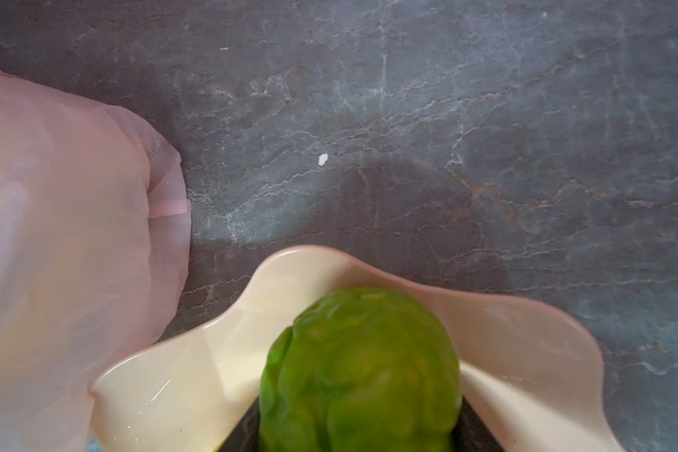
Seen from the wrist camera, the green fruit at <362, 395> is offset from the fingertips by 0.3 centimeters right.
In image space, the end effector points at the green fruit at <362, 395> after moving up.
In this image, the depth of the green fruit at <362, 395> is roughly 6.9 centimeters.
